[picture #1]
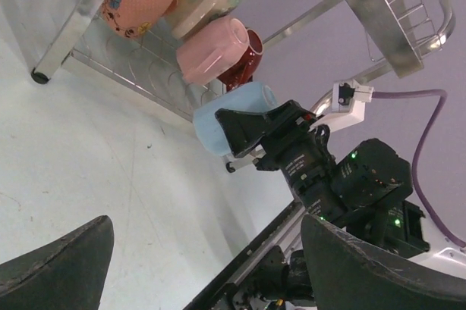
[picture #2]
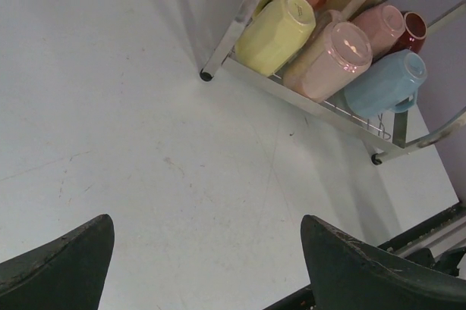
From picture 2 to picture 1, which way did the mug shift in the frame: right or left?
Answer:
Left.
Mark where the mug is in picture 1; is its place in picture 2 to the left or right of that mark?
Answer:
Right.
